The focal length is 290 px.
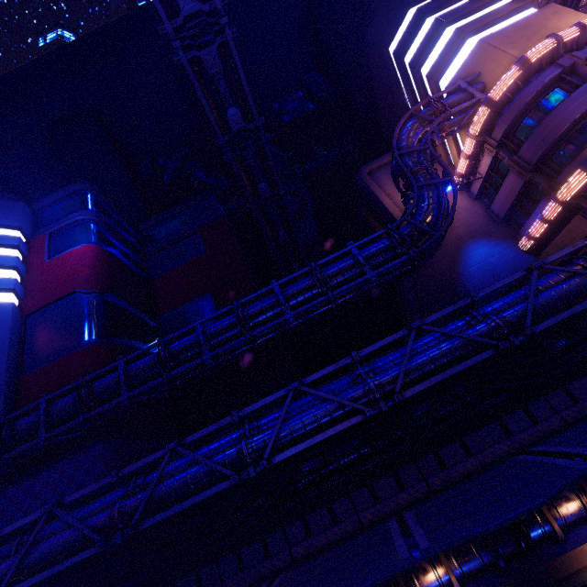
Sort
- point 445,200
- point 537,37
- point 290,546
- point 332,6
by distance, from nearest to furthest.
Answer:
point 290,546, point 445,200, point 537,37, point 332,6

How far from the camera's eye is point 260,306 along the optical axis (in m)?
17.0

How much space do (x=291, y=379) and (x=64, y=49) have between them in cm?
6739

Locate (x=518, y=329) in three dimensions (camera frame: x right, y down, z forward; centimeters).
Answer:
(980, 158, 1277)

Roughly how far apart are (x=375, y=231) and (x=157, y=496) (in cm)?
2837

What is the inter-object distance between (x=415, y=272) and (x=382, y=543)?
19.2 meters

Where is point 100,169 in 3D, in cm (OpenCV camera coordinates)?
(-3404, -2191, 5175)

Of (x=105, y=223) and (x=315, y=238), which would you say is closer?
(x=105, y=223)

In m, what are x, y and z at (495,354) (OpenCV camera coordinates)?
(7.73, 2.33, 11.21)

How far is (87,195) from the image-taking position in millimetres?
30359

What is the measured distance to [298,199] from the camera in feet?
115

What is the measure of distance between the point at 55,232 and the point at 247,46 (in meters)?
47.6

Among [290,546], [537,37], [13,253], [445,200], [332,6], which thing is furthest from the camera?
[332,6]

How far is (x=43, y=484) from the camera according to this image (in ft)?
53.3

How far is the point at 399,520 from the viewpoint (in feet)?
31.5

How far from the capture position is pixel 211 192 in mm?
37406

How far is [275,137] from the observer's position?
181ft

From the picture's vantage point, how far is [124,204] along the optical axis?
52125mm

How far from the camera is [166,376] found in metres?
15.9

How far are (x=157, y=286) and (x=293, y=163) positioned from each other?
123ft

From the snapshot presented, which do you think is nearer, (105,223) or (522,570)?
(522,570)

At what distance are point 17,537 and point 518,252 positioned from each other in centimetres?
3243

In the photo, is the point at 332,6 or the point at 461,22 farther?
the point at 332,6
